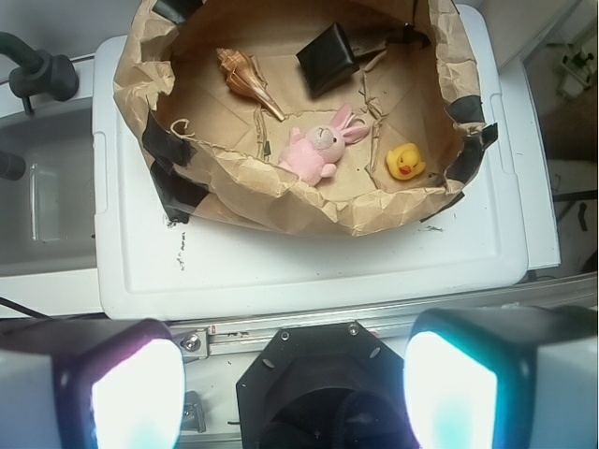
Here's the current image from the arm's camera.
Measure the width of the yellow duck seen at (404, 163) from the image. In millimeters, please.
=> Maybe 30 millimeters.
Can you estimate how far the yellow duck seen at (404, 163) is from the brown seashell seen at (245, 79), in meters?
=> Straight line: 0.167 meters.
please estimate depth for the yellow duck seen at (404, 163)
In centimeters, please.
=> The yellow duck seen at (404, 163) sits about 27.5 centimeters away.
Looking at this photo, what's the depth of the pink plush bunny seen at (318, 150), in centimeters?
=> Around 27.1 centimeters.
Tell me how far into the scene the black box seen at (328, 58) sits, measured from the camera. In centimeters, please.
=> Depth: 27.5 centimeters.
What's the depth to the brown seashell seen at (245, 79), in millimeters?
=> Depth: 287 millimeters.
